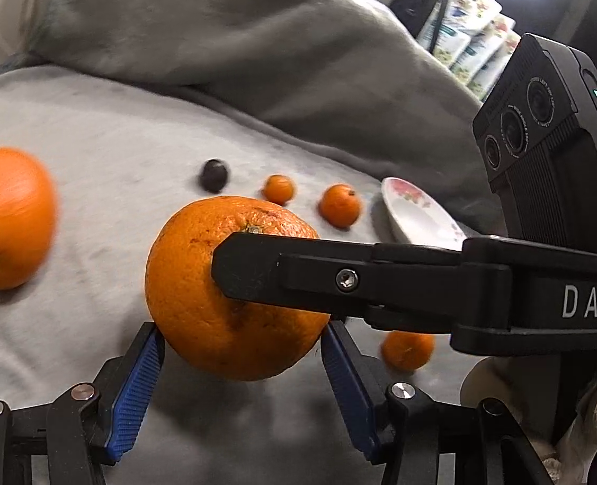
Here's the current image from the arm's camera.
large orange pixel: (196, 293)
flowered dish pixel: (419, 214)
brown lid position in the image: brown lid not visible
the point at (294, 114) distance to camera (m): 0.38
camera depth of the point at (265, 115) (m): 0.38
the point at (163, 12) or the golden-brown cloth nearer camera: not in frame
